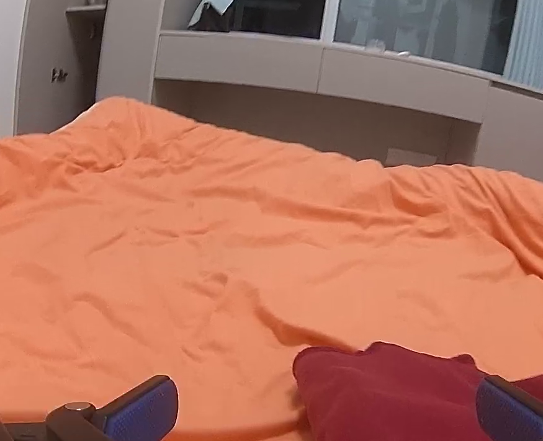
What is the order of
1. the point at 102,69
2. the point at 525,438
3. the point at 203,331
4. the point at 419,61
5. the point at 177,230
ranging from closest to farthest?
the point at 525,438, the point at 203,331, the point at 177,230, the point at 419,61, the point at 102,69

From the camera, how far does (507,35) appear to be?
7.383 ft

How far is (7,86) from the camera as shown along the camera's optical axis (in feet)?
5.540

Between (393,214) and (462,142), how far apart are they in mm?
1110

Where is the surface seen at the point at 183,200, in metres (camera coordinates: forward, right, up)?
(0.971, -0.185, 0.044)

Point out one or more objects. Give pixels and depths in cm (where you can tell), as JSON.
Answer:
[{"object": "orange bedspread", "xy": [134, 262], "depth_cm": 62.8}, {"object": "small dark red garment", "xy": [396, 423]}]

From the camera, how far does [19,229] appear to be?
65.3cm

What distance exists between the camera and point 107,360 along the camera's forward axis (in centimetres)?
41.2

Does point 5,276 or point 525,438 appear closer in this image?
point 525,438

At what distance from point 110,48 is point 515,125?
68.84 inches

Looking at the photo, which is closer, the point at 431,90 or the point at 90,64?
the point at 431,90

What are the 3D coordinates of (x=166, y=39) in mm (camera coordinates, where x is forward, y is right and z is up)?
(1840, -459, 774)

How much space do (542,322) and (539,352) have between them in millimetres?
87

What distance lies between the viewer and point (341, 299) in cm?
58.9

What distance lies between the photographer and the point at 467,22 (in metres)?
2.362

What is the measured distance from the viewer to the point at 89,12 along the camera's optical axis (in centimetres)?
194.3

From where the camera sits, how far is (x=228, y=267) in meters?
0.659

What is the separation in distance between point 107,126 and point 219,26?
1.046 meters
